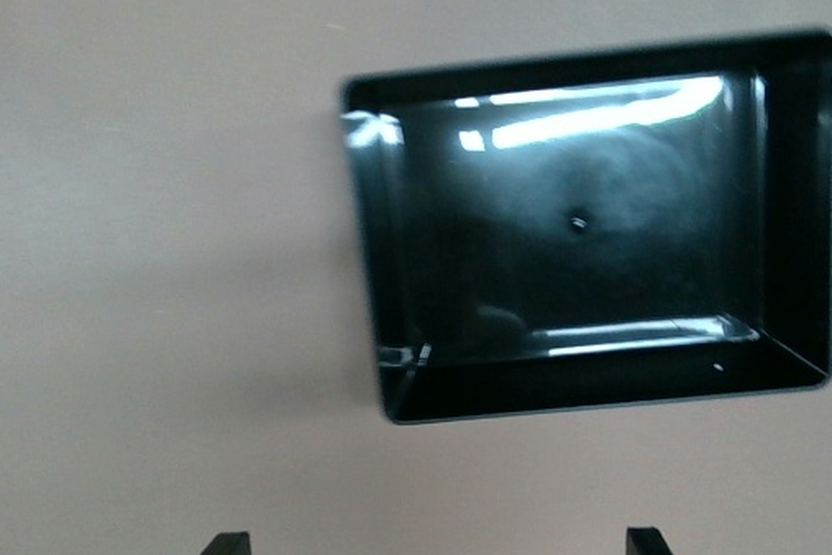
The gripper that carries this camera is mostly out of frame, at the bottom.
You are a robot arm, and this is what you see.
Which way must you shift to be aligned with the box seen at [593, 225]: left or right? Right
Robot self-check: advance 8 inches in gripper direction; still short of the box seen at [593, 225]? Yes
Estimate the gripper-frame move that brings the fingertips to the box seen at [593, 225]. Right: 4.2 inches, up: 3.4 inches, forward: 14.7 inches
